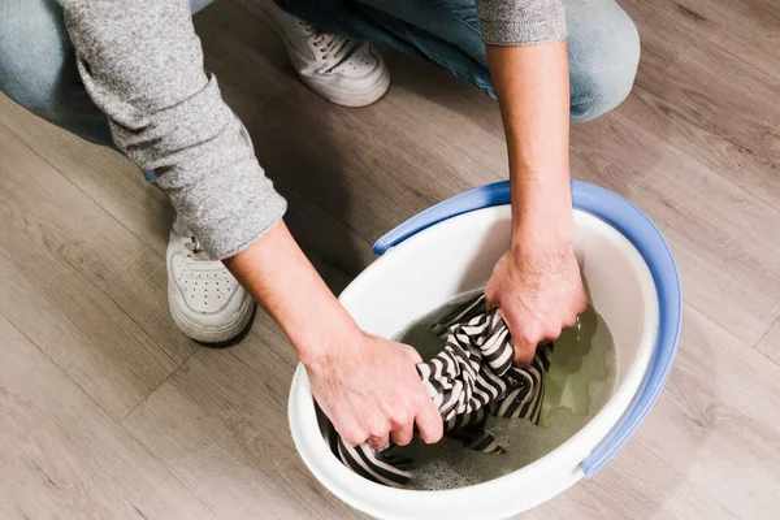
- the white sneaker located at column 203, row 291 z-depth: 1.41 m
